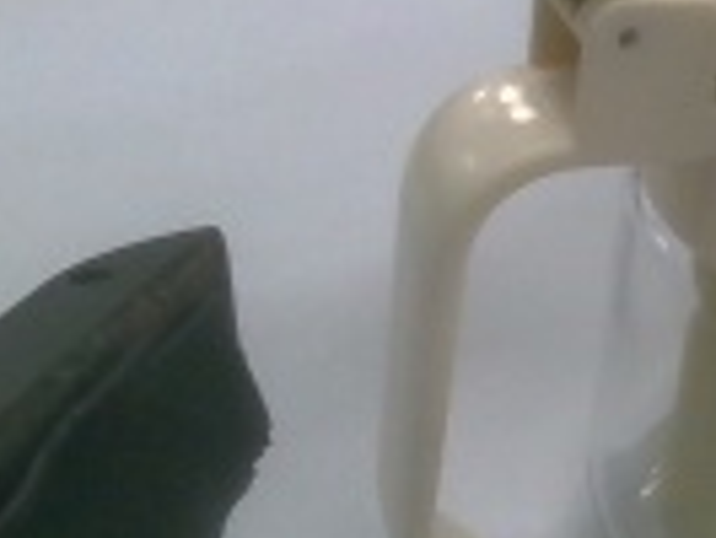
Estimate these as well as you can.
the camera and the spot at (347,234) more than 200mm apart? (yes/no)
Yes

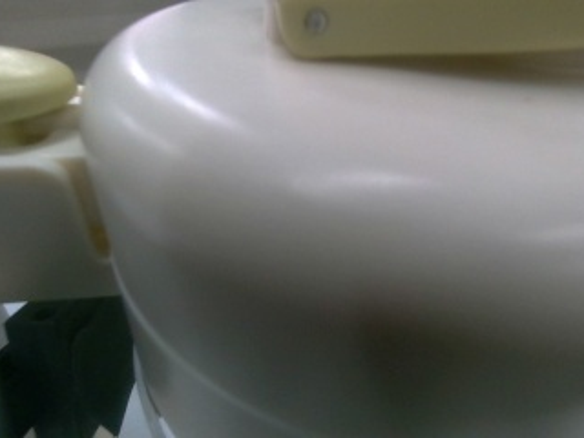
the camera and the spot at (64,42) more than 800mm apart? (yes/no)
Yes

